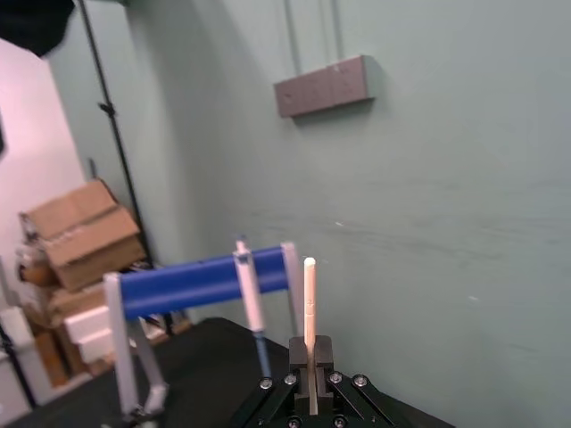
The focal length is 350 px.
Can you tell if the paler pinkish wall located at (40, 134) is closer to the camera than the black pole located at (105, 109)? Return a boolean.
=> False
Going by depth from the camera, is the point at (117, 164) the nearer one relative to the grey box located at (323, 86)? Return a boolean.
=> False
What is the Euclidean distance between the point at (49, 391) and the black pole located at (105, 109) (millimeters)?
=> 943 millimeters.
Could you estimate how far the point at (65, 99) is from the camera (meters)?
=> 2.216 meters.
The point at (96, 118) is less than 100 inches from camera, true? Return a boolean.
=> True
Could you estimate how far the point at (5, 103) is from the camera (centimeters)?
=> 209.9 centimeters.
